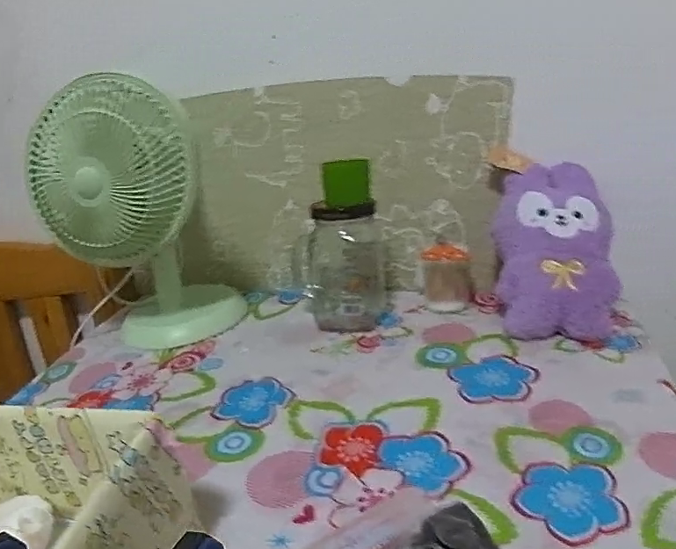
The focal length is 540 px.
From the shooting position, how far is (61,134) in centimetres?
51.1

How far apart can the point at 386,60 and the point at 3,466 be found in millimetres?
583

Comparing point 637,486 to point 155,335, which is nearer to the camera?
point 637,486

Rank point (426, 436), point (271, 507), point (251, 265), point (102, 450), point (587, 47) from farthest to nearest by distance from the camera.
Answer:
point (251, 265) > point (587, 47) > point (426, 436) > point (271, 507) > point (102, 450)

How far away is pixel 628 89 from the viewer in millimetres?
572

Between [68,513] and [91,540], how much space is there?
0.473 feet

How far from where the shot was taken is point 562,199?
1.860 feet

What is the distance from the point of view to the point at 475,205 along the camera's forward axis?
66.6 centimetres

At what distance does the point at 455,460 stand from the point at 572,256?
27.9 cm

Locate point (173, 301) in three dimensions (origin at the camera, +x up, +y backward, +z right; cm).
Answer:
(-2.7, -66.6, -20.9)

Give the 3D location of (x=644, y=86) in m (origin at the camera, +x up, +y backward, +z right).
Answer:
(0.251, -0.564, 0.356)

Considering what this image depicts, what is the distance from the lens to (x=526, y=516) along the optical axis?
0.978 feet

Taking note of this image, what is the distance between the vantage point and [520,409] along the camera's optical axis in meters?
0.417

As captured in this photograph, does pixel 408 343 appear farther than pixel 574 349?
Yes

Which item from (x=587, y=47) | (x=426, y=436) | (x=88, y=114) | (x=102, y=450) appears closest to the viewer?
(x=102, y=450)

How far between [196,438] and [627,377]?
15.46 inches

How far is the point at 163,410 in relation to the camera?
1.570 ft

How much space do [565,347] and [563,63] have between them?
0.347 meters

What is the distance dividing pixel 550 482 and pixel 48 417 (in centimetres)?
33.5

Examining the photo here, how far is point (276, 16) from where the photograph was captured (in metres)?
0.651

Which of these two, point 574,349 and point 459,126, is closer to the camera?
point 574,349

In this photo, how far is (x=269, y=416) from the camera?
448mm

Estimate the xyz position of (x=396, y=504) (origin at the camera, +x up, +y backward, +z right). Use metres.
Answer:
(-0.136, -0.300, 0.032)
